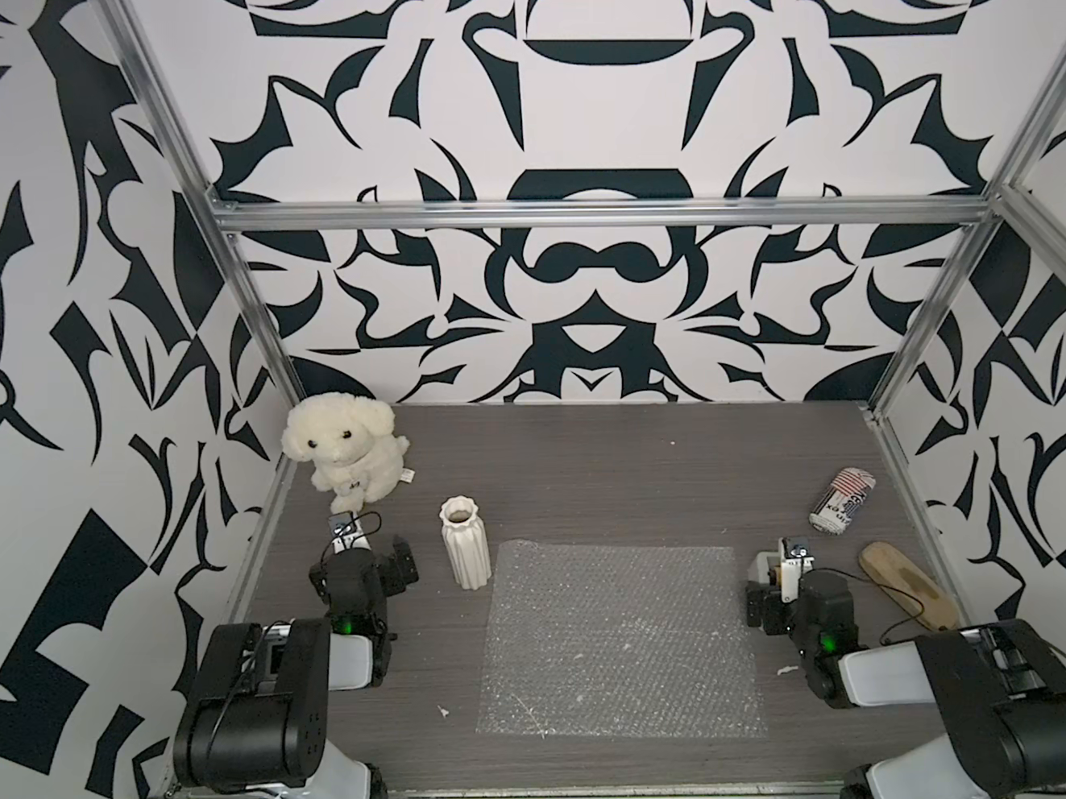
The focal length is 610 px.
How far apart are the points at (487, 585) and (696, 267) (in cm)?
63.7
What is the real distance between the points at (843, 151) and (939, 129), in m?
0.129
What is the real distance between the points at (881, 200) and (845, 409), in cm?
42.8
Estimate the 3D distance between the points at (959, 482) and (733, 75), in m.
0.731
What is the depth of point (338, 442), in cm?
93.7
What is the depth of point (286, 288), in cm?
105.8
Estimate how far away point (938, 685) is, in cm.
50.9
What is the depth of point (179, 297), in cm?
89.1
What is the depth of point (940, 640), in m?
0.510
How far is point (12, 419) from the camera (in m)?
0.617
